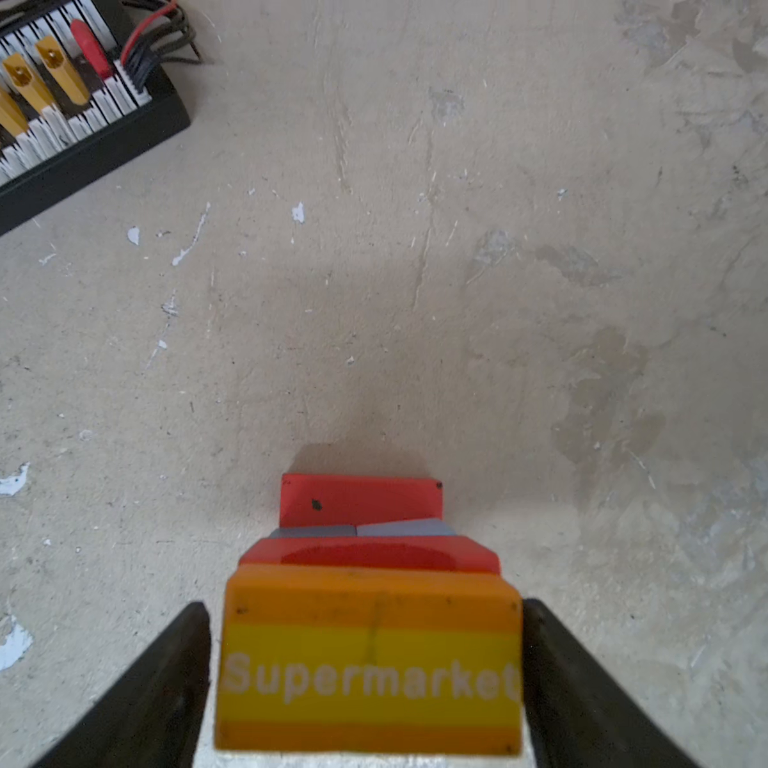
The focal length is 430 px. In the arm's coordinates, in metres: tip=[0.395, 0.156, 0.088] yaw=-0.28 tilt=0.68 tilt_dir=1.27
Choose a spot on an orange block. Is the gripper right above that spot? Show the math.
Orange block: at (370, 671)
Spot straight below the gripper: (356, 627)
Gap right in the image ≈ 0.003 m
Gap up in the image ≈ -0.003 m
Image right, in the arm's axes = (cos(yaw), sin(yaw)) = (cos(-0.28), sin(-0.28)) = (0.961, -0.276)
Image up, in the arm's axes = (-sin(yaw), cos(yaw)) = (0.276, 0.961)
Move = gap right × image right + gap up × image up = 0.003 × (0.961, -0.276) + (-0.003) × (0.276, 0.961) = (0.002, -0.004) m
Target = tip + move = (0.395, 0.156) + (0.002, -0.004) = (0.397, 0.152) m
Length of the move = √(0.002² + (-0.004)²) = 0.004 m
Lined up (within 0.02 m)? 0.004 < 0.02, so yes
